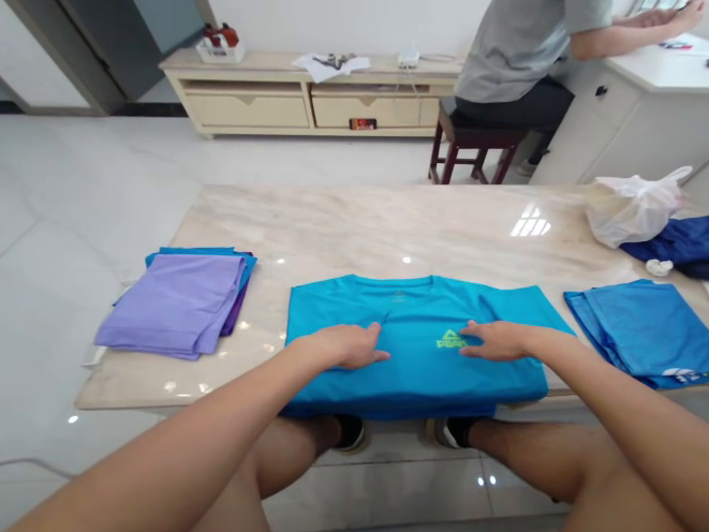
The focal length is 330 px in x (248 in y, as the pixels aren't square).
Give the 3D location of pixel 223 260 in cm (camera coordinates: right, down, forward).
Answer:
(-23.5, -1.2, 64.7)

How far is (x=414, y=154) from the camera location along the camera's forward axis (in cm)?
188.9

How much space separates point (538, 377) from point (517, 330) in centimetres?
17.0

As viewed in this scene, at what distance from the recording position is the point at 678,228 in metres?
0.671

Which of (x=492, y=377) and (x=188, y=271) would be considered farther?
(x=188, y=271)

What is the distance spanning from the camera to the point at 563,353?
32.6cm

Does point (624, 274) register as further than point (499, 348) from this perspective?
Yes

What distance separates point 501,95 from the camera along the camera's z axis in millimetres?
1075

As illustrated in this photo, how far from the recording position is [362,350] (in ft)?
1.330

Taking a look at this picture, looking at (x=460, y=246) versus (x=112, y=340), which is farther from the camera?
(x=460, y=246)

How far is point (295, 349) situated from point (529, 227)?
668 millimetres

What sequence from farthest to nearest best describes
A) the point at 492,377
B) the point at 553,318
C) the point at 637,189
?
1. the point at 637,189
2. the point at 553,318
3. the point at 492,377

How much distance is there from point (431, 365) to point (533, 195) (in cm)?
71.0

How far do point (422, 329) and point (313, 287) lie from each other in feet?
0.759

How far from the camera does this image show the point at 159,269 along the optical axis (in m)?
0.653

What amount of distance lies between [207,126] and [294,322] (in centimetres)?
196.4

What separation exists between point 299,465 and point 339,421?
211 mm

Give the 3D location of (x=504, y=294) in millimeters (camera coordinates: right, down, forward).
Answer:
(289, 73, 609)

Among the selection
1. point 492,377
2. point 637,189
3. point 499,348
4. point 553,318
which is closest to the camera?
point 499,348

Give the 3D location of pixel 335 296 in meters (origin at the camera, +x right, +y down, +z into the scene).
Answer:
(-0.033, 0.076, 0.626)

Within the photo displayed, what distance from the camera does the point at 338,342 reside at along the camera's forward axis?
1.243ft

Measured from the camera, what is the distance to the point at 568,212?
0.798 metres

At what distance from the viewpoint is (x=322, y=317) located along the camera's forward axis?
59.0 cm
